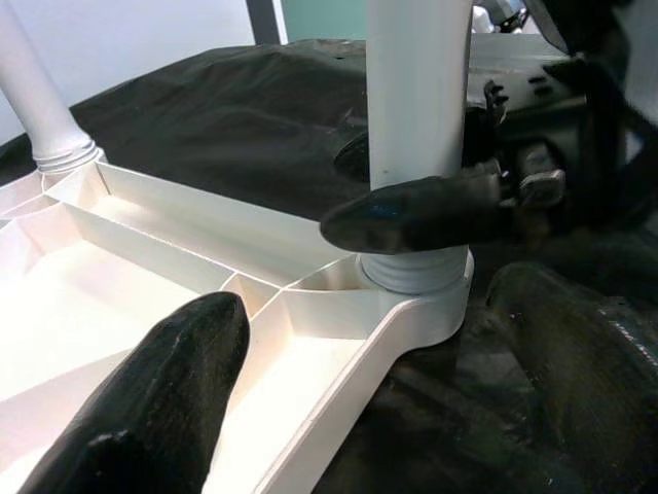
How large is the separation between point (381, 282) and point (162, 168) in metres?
0.248

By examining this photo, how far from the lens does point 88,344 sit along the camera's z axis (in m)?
0.205

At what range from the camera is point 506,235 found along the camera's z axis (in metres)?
0.140

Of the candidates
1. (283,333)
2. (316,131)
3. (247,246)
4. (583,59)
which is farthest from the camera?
(316,131)

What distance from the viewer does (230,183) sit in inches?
12.12

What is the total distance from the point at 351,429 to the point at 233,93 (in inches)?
15.19

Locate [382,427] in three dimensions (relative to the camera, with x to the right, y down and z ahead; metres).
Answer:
(0.019, 0.070, 0.160)

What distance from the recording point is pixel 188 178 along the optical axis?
32.4cm

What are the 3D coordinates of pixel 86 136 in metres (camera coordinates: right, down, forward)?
(-0.198, -0.088, 0.329)

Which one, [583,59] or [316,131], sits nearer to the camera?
[583,59]

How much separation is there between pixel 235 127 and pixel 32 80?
15.3 cm

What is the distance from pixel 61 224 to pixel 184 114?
0.624ft

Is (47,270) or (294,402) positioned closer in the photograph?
(294,402)

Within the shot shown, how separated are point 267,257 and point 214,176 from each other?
115 mm

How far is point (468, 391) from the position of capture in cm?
16.9

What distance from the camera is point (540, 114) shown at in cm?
13.2

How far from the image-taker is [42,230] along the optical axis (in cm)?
27.3

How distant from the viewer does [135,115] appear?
1.445ft

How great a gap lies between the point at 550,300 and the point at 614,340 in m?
0.016

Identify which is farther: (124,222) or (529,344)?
(124,222)

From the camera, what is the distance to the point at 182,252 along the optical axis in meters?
0.215

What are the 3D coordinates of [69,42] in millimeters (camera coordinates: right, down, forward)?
(-320, -246, 497)

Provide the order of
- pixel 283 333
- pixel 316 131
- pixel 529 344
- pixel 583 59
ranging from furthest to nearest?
pixel 316 131
pixel 283 333
pixel 583 59
pixel 529 344
